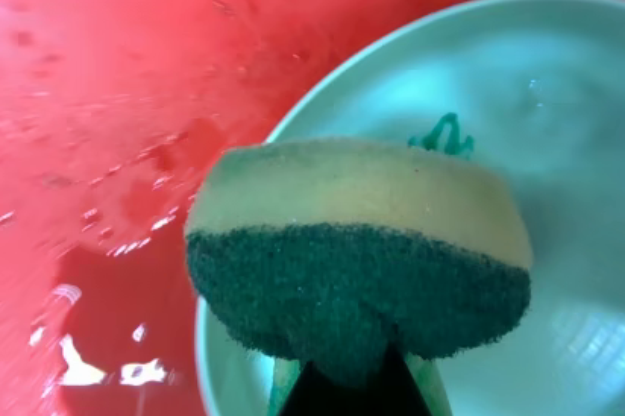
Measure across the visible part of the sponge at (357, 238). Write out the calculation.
Real size ≈ 3.9 cm
Opposite edges: (348, 139), (370, 374)
Apparent size = √((370 - 348)² + (374 - 139)²) = 236 px
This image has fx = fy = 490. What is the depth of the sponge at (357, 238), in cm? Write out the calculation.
Distance from the camera = focal length × real size / apparent size = 490 × 3.9 / 236 = 8.1 cm
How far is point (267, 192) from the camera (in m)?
0.077
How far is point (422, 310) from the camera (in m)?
0.080
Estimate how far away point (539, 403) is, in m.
0.176
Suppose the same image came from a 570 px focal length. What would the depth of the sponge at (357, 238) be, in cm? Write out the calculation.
Distance from the camera = focal length × real size / apparent size = 570 × 3.9 / 236 = 9.4 cm
